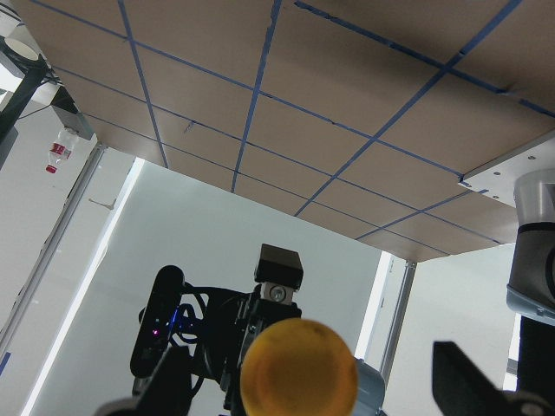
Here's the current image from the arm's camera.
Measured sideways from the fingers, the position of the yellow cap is 0.5cm left.
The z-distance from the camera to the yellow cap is 13.1cm.
